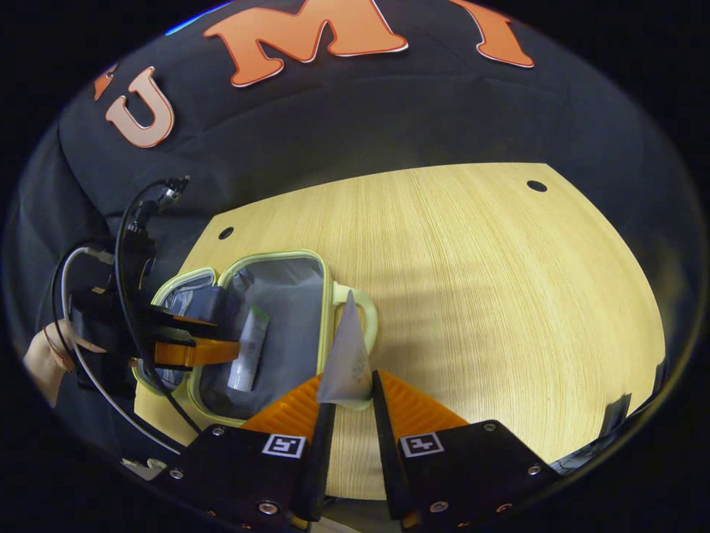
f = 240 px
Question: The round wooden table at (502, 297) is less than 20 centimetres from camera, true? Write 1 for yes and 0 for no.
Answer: 0

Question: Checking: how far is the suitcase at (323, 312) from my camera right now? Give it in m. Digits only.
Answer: 0.293

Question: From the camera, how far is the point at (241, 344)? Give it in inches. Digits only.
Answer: 12.1

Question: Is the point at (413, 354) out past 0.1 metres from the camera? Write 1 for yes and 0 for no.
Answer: 1

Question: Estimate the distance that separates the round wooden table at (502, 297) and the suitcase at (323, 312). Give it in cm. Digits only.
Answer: 27.3

